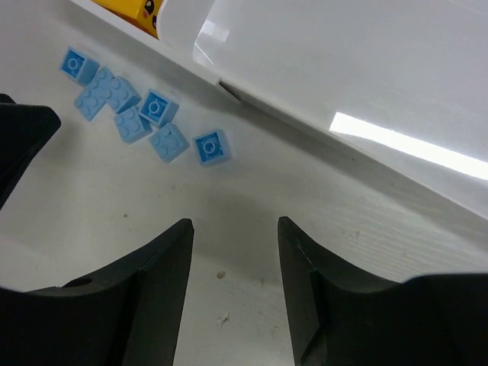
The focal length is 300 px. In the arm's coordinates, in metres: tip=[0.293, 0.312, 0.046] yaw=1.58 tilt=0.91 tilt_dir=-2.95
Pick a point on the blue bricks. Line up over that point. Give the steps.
Blue bricks: pixel (135, 116)
Going straight down, the gripper lands at: (245, 219)
Gap right in the picture ≈ -0.061 m
Gap up in the picture ≈ 0.061 m
Picture right, in the arm's axes = (cos(yaw), sin(yaw)) = (cos(1.58), sin(1.58)) = (-0.009, 1.000)
Picture up, in the arm's axes = (-sin(yaw), cos(yaw)) = (-1.000, -0.009)
Move = gap right * picture right + gap up * picture up = -0.061 * (-0.009, 1.000) + 0.061 * (-1.000, -0.009) = (-0.060, -0.062) m
Target = tip + move = (0.293, 0.312) + (-0.060, -0.062) = (0.233, 0.250) m
Distance to move = sqrt((-0.060)^2 + (-0.062)^2) = 0.086 m
Lined up already (within 0.02 m)? 0.086 >= 0.02, so no
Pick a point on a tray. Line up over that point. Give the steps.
Tray: pixel (305, 84)
Going straight down, the gripper lands at: (245, 219)
Gap right in the picture ≈ 0.035 m
Gap up in the picture ≈ 0.072 m
Picture right, in the arm's axes = (cos(yaw), sin(yaw)) = (cos(1.58), sin(1.58)) = (-0.009, 1.000)
Picture up, in the arm's axes = (-sin(yaw), cos(yaw)) = (-1.000, -0.009)
Move = gap right * picture right + gap up * picture up = 0.035 * (-0.009, 1.000) + 0.072 * (-1.000, -0.009) = (-0.072, 0.034) m
Target = tip + move = (0.293, 0.312) + (-0.072, 0.034) = (0.221, 0.346) m
Distance to move = sqrt((-0.072)^2 + 0.034^2) = 0.080 m
Lined up already (within 0.02 m)? 0.080 >= 0.02, so no
